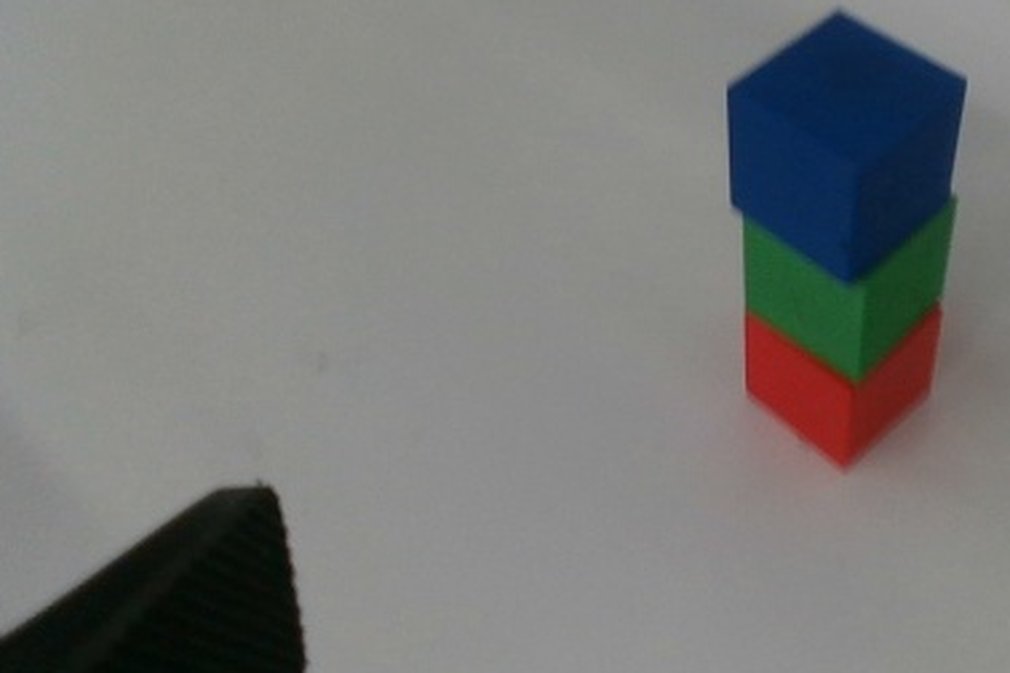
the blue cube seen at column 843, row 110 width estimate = 2.8 in
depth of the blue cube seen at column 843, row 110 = 13.4 in
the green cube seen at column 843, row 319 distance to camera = 14.9 in
